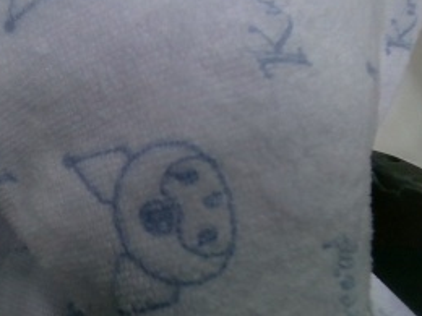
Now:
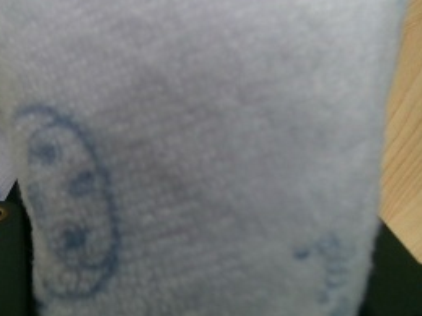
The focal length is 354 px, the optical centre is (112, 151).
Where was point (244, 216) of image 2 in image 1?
moved
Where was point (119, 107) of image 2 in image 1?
moved
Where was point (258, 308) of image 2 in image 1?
moved
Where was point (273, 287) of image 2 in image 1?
moved
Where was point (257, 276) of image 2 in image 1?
moved
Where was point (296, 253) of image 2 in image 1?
moved
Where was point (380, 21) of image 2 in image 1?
moved
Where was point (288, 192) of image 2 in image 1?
moved
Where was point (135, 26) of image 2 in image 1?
moved
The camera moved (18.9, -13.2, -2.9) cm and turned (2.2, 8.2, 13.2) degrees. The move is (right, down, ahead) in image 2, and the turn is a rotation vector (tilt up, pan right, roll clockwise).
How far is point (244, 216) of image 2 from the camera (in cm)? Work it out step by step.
In image 1: it moved, so can't triangulate
Estimated depth ≈ 5.1 cm
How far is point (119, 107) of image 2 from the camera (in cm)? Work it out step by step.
In image 1: it moved, so can't triangulate
Estimated depth ≈ 5.4 cm
